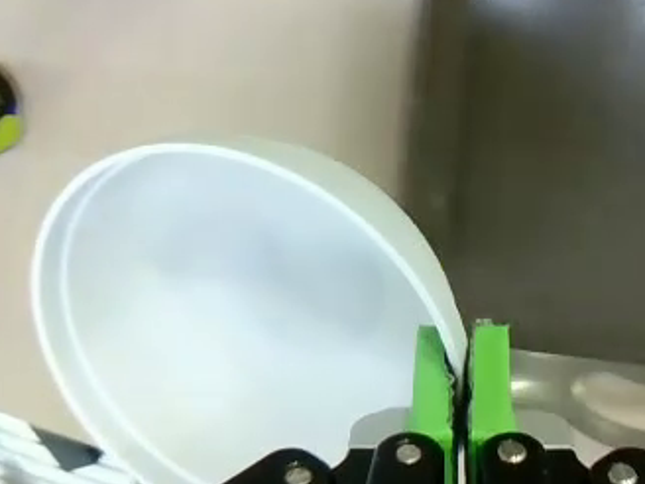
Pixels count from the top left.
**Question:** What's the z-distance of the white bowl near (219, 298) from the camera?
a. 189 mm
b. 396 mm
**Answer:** a. 189 mm

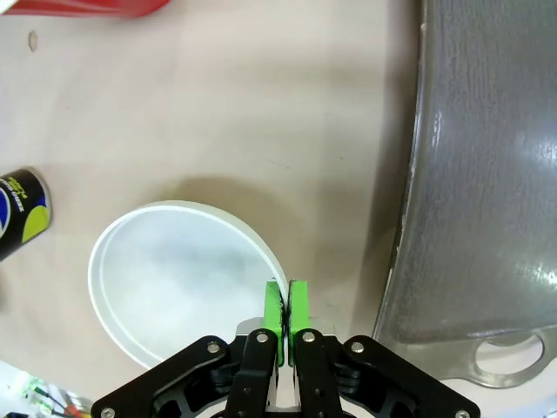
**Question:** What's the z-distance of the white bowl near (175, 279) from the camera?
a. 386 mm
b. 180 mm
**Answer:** b. 180 mm

